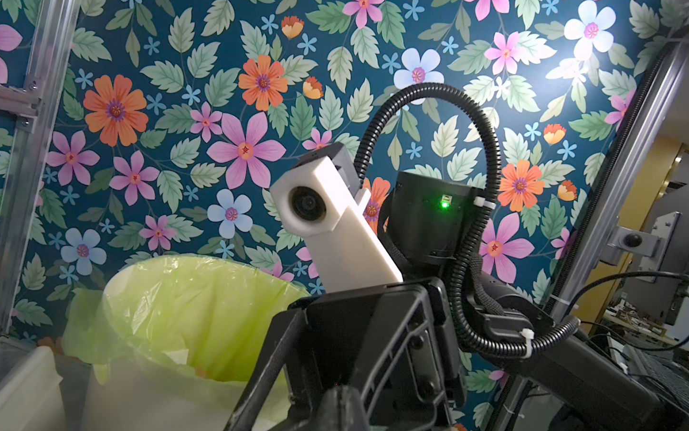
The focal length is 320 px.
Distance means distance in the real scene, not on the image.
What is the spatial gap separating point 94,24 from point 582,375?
33.33 inches

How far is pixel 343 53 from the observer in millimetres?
585

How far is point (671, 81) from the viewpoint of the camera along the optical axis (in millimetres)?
555

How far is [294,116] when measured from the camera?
1.955ft

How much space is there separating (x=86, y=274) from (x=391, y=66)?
68.8cm

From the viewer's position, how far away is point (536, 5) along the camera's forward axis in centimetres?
57.6

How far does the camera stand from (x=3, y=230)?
57.8 centimetres

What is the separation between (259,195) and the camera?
61.2cm

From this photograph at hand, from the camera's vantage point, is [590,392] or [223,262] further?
[223,262]

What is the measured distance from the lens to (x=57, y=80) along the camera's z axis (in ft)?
1.89

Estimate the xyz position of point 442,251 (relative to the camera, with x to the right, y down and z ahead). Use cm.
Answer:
(7.0, 2.4, 22.8)

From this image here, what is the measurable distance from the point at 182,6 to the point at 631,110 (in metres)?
0.83

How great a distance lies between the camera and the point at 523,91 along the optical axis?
0.59 metres

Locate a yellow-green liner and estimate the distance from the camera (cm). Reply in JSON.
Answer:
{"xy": [181, 311], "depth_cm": 44.5}

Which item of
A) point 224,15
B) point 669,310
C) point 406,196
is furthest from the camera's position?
point 224,15

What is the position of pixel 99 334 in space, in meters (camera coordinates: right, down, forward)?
(-0.211, 0.096, 0.275)

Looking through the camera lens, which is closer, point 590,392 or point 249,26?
point 590,392

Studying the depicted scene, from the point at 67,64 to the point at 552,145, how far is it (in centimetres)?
89.4
